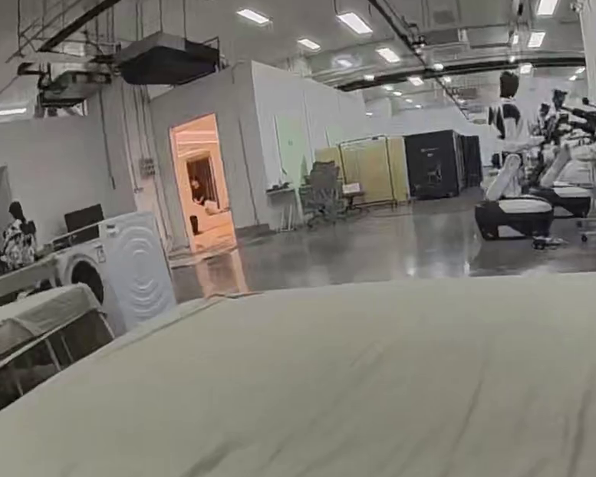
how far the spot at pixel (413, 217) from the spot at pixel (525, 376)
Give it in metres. 5.92 m
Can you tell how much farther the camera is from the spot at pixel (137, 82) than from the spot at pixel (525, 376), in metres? 6.71 m
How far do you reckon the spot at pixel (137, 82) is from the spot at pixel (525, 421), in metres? 8.05 m
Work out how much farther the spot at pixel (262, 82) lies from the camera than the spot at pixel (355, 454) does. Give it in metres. 7.10 m
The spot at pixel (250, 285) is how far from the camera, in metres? 4.07 m
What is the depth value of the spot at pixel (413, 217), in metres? 6.26 m
